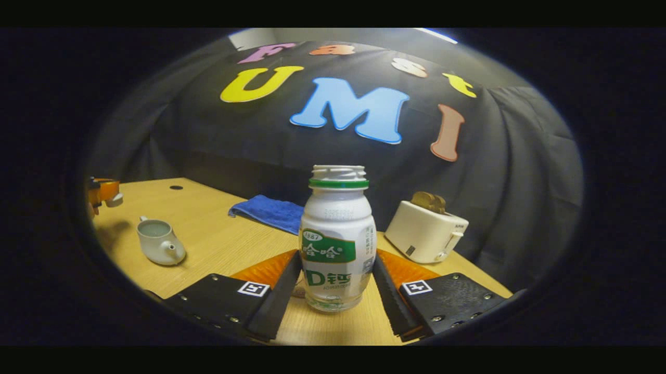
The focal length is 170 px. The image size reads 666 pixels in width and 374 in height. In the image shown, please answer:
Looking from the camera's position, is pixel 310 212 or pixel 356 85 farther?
pixel 356 85

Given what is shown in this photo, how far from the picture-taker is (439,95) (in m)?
0.41

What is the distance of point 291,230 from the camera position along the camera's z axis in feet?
1.21

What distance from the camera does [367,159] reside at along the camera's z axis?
507 millimetres

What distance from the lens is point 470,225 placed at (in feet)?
1.63

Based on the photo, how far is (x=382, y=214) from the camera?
0.54 meters

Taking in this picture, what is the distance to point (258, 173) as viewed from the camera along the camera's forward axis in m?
0.54

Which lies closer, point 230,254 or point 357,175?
point 357,175

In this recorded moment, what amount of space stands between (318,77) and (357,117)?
225 mm

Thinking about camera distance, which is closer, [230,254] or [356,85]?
[230,254]

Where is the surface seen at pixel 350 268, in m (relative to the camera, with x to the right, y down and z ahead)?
(0.015, 0.053, 0.113)

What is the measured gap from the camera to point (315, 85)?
445mm

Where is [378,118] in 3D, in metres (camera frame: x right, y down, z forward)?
(0.156, -0.307, 0.470)

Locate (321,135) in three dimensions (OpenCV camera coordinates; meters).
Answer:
(-0.026, -0.242, 0.497)

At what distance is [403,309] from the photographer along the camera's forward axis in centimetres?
6.4

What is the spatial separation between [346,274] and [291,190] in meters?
0.47

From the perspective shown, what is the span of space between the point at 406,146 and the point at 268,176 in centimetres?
46.6

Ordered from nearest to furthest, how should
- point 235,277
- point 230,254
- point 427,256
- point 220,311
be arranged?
point 220,311 < point 235,277 < point 230,254 < point 427,256

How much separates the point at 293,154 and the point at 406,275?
20.00 inches

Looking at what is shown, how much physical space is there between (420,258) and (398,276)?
11.65 inches

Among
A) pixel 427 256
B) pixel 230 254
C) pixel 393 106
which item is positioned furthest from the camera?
pixel 393 106

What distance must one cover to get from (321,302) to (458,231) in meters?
0.35

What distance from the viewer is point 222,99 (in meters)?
0.44
